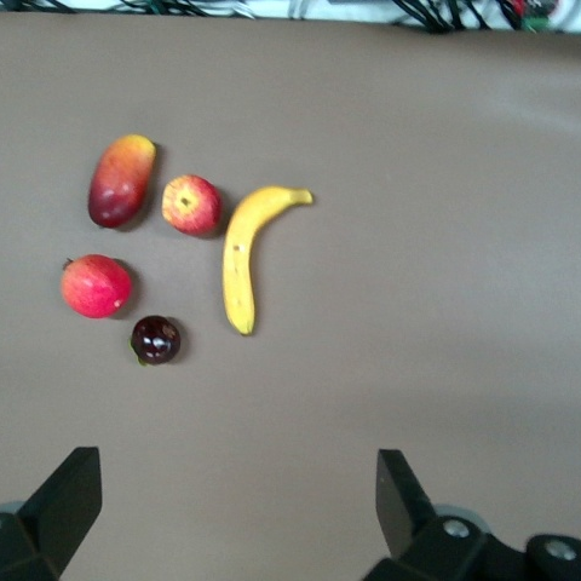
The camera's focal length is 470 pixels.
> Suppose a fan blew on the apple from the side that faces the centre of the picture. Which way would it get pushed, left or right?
left
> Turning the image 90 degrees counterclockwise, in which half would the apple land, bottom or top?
bottom
